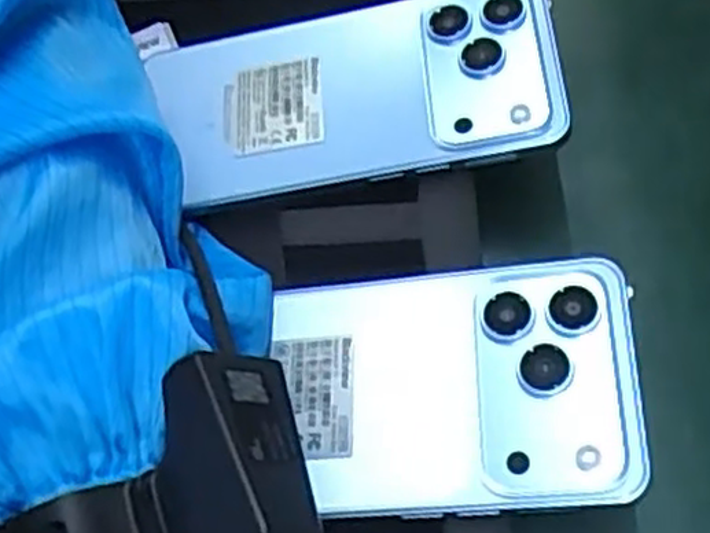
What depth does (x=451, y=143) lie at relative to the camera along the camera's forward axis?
0.333 metres

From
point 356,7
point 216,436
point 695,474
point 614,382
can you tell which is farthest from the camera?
point 356,7

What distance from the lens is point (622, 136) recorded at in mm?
382

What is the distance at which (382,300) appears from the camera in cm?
31.7

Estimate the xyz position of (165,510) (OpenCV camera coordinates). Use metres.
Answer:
(-0.049, 0.063, 0.252)

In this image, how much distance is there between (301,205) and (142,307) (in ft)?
0.282

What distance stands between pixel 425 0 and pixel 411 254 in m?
0.101

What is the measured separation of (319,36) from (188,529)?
20.0 centimetres

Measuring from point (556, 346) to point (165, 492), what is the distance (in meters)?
0.123

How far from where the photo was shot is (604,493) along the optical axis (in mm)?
274

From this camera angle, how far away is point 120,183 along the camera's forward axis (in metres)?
0.301

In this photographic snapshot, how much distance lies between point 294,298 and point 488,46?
0.117 meters

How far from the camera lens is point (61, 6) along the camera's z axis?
314 millimetres

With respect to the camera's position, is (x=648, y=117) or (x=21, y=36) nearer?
(x=21, y=36)

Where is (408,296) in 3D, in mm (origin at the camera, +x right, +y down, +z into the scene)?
(18, 10, 315)

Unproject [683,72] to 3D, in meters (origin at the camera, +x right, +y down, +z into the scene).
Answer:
(0.136, -0.081, 0.388)

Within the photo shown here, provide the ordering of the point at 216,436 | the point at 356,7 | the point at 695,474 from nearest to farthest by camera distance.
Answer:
1. the point at 216,436
2. the point at 695,474
3. the point at 356,7

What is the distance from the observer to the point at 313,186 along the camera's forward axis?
1.126 ft

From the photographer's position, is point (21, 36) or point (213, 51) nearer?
point (21, 36)

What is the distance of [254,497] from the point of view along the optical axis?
237 mm

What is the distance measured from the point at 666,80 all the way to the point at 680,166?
0.143 feet

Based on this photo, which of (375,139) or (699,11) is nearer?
(375,139)

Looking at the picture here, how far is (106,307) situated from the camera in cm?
27.2
